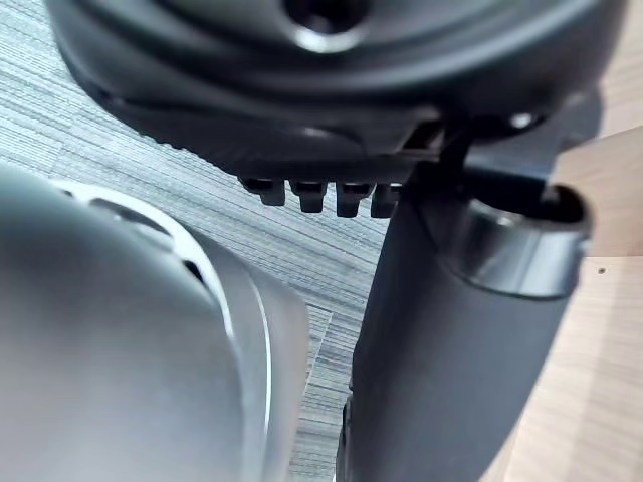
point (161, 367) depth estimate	75 millimetres
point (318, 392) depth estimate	553 millimetres
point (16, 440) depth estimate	47 millimetres
